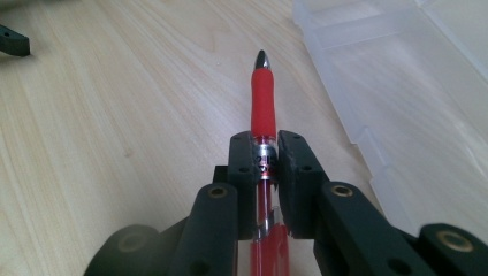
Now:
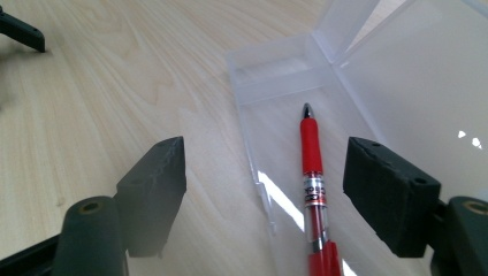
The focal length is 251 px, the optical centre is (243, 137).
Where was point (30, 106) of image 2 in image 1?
[68, 54]
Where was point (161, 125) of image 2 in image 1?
[226, 73]
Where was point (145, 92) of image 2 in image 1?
[199, 39]
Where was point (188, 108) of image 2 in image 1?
[252, 55]
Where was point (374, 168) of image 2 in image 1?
on the gripper
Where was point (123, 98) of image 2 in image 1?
[175, 45]
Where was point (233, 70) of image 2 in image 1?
[296, 15]
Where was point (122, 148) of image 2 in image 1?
[186, 97]
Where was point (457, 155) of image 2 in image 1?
out of view
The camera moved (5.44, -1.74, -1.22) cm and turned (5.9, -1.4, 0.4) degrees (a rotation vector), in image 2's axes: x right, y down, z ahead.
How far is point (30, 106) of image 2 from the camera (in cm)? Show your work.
In image 1: (68, 54)
Lens distortion: small
With the camera's turn undone = (68, 54) rotated by (-5.9, 1.4, -0.4) degrees = (81, 84)
Parallax in x = 81 - 30 = 51 px
Pixels from centre = 81 - 243 = -162 px
Depth = (focal length * move right - pixels from centre * move ahead) / parallax = (251 * 5.44 - (-162) * (-1.22)) / 51 = (1365.44 - 197.64) / 51 = 1167.8 / 51 = 22.9 cm
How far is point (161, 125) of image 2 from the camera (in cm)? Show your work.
In image 1: (226, 73)
Lens distortion: small
With the camera's turn undone = (226, 73) rotated by (-5.9, 1.4, -0.4) degrees = (232, 100)
Parallax in x = 232 - 161 = 71 px
Pixels from centre = 232 - 243 = -11 px
Depth = (focal length * move right - pixels from centre * move ahead) / parallax = (251 * 5.44 - (-11) * (-1.22)) / 71 = (1365.44 - 13.42) / 71 = 1352.02 / 71 = 19.0 cm
